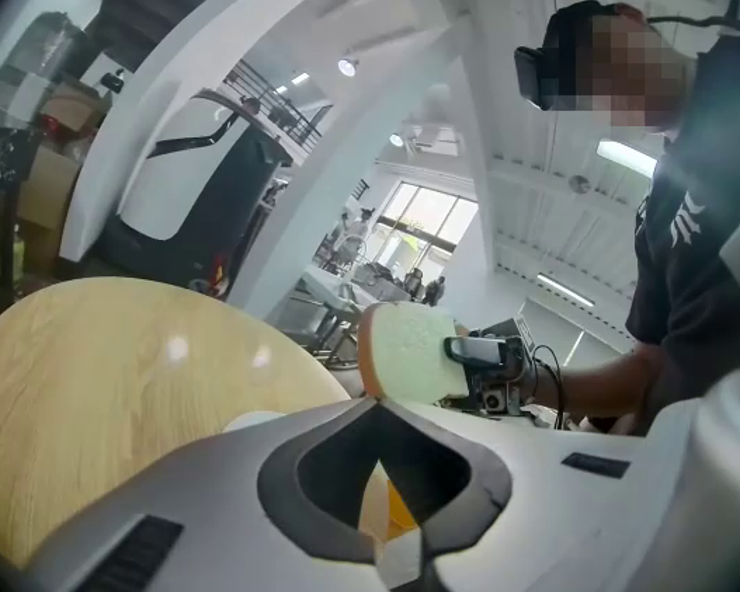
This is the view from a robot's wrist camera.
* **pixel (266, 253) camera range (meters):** 0.86
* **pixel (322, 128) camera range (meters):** 5.21
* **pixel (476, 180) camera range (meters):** 2.13
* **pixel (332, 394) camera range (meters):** 0.39
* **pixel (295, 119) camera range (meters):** 4.86
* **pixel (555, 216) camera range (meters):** 2.00
